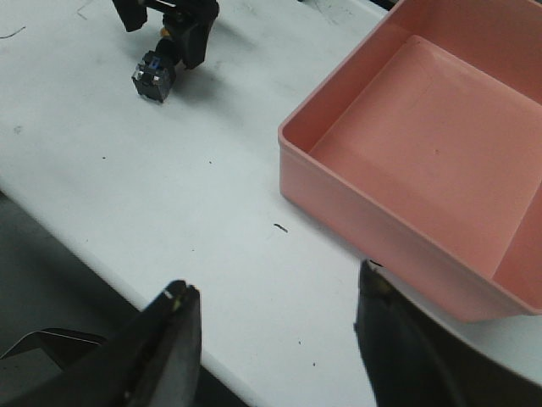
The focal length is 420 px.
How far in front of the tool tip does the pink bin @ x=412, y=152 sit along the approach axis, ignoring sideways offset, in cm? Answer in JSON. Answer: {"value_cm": 34.6}
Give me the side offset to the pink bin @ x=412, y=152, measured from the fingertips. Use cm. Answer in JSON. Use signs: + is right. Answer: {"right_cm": 15.2}
